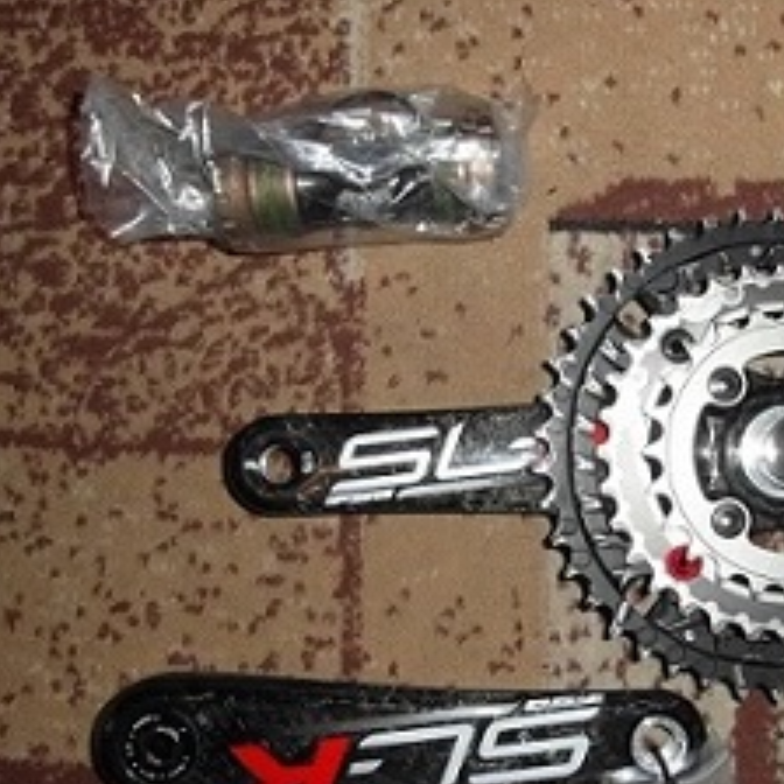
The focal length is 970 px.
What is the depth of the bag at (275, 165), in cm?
33.6
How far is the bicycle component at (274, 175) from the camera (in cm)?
33.6
